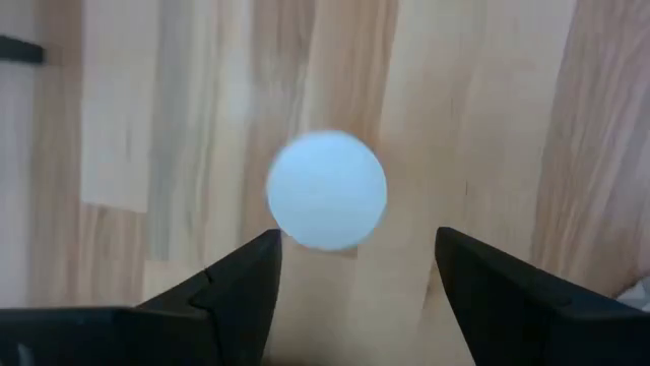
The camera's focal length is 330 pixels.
Query: how do i move the hand so it points straight at the white cap at [325, 190], left/right and up/down
Result: 11 mm to the left and 11 mm up.
Query: Advance the TCP 50 mm along its approach direction: would it remain short of the white cap at [325, 190]?
Result: No.
